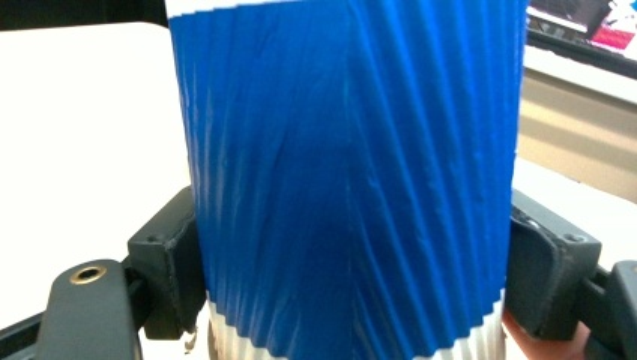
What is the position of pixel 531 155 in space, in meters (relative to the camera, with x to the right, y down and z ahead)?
(0.949, -0.108, 1.442)

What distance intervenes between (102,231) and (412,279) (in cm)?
19.4

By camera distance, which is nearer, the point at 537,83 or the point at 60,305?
the point at 60,305

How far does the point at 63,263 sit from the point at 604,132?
174.5 centimetres

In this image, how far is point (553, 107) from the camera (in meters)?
1.333

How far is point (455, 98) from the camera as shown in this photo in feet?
0.149

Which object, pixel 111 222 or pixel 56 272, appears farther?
pixel 111 222

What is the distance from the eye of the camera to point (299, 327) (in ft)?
0.179

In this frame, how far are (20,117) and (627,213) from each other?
25.31 inches

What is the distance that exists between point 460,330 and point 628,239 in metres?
0.427

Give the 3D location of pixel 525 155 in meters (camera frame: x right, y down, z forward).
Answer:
(0.928, -0.109, 1.451)

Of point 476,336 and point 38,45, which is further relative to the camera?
point 38,45

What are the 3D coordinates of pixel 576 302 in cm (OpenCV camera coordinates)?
(5.3, 2.5, 6.6)

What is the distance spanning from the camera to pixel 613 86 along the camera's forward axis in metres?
1.235

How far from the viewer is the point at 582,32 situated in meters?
1.467

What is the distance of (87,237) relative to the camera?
182mm

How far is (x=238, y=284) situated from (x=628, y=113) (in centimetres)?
173.6

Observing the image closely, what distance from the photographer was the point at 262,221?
0.051 meters

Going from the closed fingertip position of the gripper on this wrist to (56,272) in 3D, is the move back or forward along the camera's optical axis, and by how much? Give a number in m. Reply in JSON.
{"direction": "forward", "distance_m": 0.049}

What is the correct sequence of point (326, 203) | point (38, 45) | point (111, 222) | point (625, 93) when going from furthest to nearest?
point (625, 93) → point (38, 45) → point (111, 222) → point (326, 203)

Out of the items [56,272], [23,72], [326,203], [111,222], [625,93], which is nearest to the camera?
[326,203]

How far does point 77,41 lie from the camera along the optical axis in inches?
15.97

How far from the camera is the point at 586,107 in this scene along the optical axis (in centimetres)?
129.6

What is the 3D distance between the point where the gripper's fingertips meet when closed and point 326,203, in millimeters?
66

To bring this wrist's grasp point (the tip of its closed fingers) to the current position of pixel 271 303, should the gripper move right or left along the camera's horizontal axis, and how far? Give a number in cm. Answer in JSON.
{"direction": "left", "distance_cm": 1.7}

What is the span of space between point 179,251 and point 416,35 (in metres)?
0.059

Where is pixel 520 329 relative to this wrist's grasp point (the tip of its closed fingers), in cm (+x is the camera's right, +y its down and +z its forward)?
(3.8, 2.8, -3.7)
